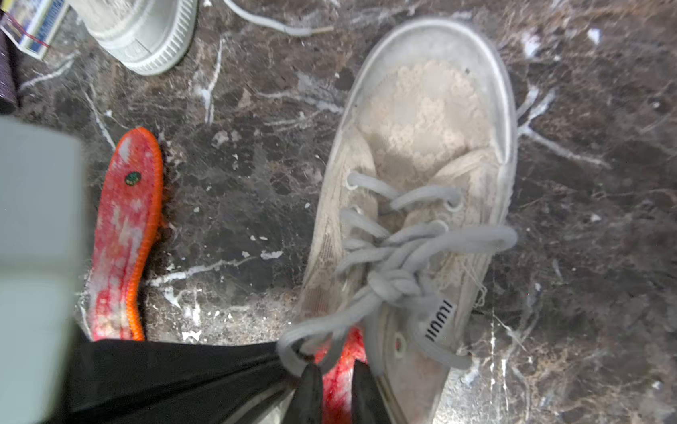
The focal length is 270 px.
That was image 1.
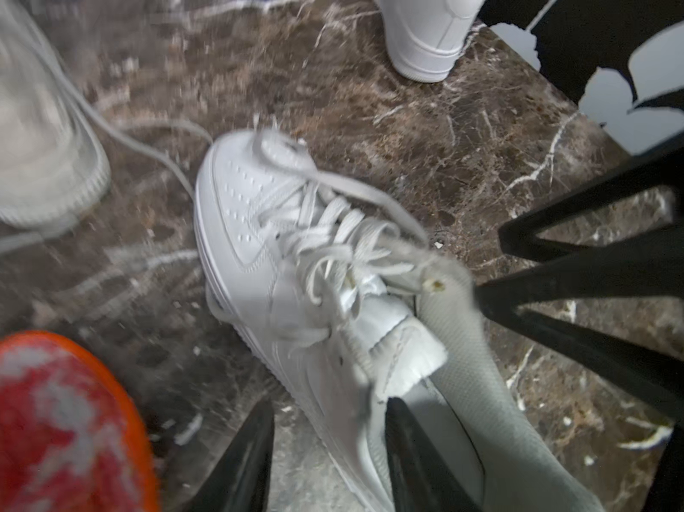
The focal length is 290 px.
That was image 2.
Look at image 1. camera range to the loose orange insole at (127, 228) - 22.5 cm
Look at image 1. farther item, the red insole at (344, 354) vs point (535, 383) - Point (535, 383)
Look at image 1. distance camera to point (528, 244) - 15.5 cm
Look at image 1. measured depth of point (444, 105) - 13.3 cm
